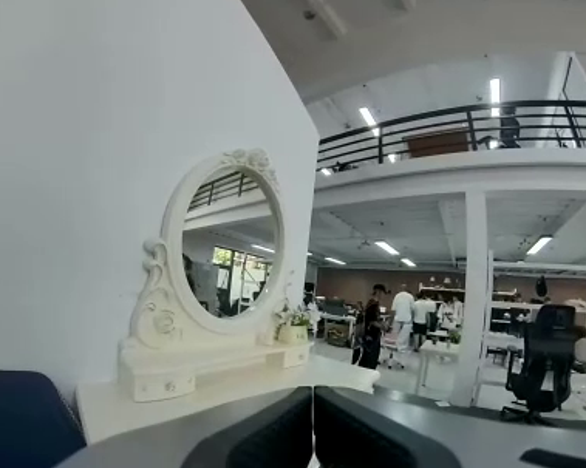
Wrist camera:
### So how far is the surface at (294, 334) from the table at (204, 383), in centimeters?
About 41.1 cm.

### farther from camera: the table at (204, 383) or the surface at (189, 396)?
The table at (204, 383).

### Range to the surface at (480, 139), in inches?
About 97.5 in.

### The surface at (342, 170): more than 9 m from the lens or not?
No.

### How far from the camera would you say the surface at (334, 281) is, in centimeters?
About 562.6 cm.

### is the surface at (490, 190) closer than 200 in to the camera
Yes.

